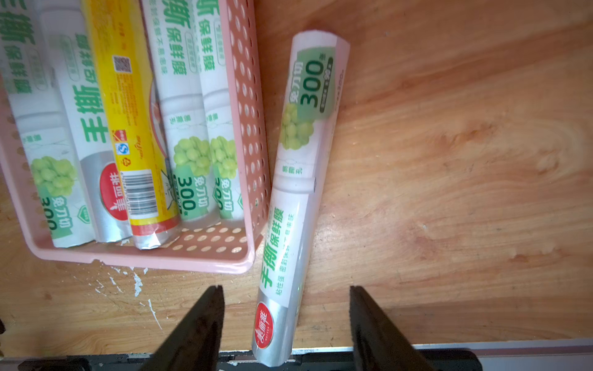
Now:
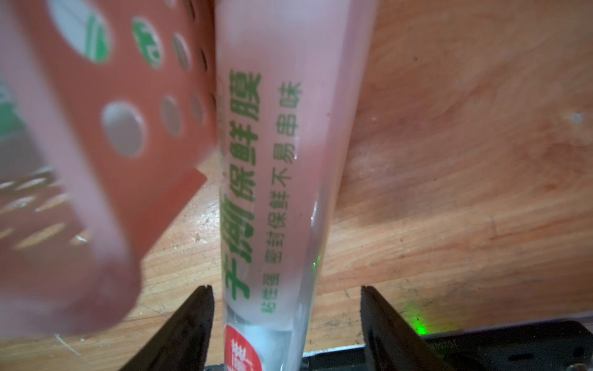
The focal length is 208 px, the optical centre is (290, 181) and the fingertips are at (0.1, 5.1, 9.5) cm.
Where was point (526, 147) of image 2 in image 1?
[405, 237]
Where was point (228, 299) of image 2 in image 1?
[262, 288]
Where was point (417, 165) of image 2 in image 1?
[355, 239]
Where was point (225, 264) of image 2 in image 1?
[263, 270]
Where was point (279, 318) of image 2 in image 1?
[283, 298]
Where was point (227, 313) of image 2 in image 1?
[261, 295]
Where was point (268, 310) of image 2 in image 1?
[278, 293]
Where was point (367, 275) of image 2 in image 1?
[335, 296]
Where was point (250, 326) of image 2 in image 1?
[270, 302]
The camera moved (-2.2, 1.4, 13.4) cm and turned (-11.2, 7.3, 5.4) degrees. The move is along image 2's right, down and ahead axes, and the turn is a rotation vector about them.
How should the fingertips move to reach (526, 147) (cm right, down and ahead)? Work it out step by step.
Same point in image 1: (405, 237)
Lens distortion: small
Without the rotation = (405, 237) rotated by (11.2, -7.3, -5.4) degrees = (372, 184)
Disparity in x = 372 - 526 = -154 px
Pixels from centre = 372 - 290 = 82 px
Depth = (focal length * move right - pixels from centre * move ahead) / disparity = (208 * (-2.2) - 82 * 13.4) / (-154) = (-457.6 - 1098.8) / (-154) = -1556.4 / (-154) = 10.1 cm
Right of the camera: about 11.5 cm
Down from the camera: about -1.5 cm
Offset = (right, down, depth) - fingertips = (11.5, -1.5, 10.1) - (0.1, 5.1, 9.5) = (11.4, -6.6, 0.6) cm
Between the fingers? no
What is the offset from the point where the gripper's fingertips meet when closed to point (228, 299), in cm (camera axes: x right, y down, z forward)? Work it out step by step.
Same point in image 1: (262, 288)
Lens distortion: small, but non-square pixels can throw off triangulation
Depth by eye: about 9.2 cm
Right of the camera: about -2.8 cm
Down from the camera: about 4.8 cm
Offset = (right, down, depth) - fingertips = (-2.8, 4.8, 9.2) - (0.1, 5.1, 9.5) = (-2.9, -0.3, -0.3) cm
Between the fingers? maybe
